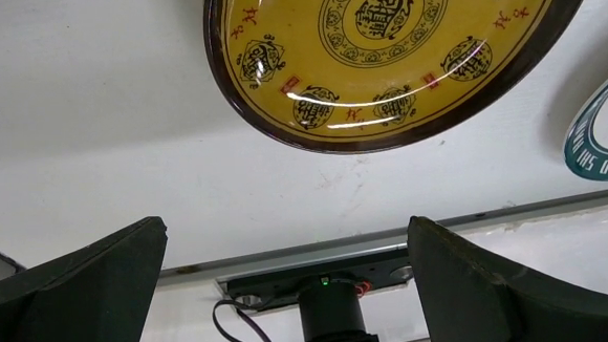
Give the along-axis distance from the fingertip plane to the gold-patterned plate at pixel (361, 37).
Looks like 7.8 cm.
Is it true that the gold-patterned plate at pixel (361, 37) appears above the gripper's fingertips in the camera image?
Yes.
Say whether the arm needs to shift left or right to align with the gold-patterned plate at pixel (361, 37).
right
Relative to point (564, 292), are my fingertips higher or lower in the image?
In the image, the fingertips appear higher than point (564, 292).
